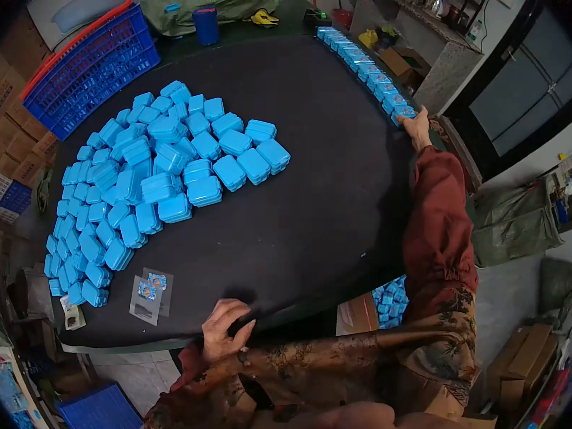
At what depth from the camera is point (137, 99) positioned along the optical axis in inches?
17.14

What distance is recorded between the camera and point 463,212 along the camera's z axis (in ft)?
0.85

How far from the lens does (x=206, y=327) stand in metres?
0.28

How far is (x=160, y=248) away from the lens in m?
0.37

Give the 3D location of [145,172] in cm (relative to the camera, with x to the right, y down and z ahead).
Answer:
(-27.6, -8.4, 36.2)

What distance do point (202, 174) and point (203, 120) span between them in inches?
5.09

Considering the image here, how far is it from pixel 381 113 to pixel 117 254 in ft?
2.27

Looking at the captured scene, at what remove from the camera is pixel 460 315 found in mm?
154

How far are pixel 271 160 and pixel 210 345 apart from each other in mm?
323

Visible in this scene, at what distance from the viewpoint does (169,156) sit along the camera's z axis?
1.108 ft

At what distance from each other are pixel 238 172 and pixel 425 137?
38.4 centimetres

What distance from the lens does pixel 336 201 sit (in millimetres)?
416

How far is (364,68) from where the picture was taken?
0.49 metres

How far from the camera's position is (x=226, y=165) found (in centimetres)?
37.8

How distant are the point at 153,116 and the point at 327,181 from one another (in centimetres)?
43.4

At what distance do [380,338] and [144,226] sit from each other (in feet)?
1.32

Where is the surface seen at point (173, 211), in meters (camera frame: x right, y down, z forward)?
(-0.198, -0.007, 0.353)

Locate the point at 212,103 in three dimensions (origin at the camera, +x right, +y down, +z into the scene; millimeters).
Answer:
(-161, -247, 421)
